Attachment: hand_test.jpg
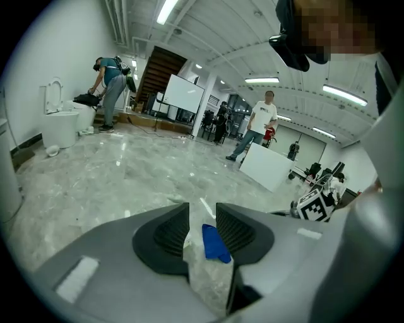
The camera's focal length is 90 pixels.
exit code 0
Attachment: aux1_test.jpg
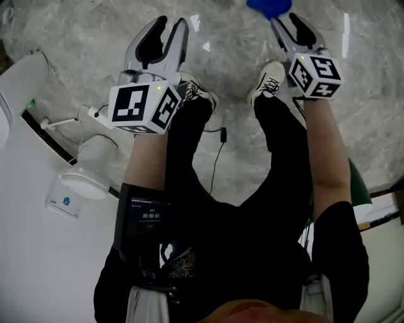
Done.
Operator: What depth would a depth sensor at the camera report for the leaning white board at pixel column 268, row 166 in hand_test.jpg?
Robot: 130 cm.
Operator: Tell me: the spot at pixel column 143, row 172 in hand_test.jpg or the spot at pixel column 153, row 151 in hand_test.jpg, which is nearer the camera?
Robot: The spot at pixel column 143, row 172 in hand_test.jpg.
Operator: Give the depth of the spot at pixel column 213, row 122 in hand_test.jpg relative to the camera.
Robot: 350 cm.
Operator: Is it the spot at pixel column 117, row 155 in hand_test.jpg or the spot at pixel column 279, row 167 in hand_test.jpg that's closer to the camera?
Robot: The spot at pixel column 117, row 155 in hand_test.jpg.
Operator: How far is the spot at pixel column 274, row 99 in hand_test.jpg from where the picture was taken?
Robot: 323 cm.
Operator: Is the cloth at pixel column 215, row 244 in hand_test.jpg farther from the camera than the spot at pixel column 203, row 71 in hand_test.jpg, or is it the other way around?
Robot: The spot at pixel column 203, row 71 in hand_test.jpg.
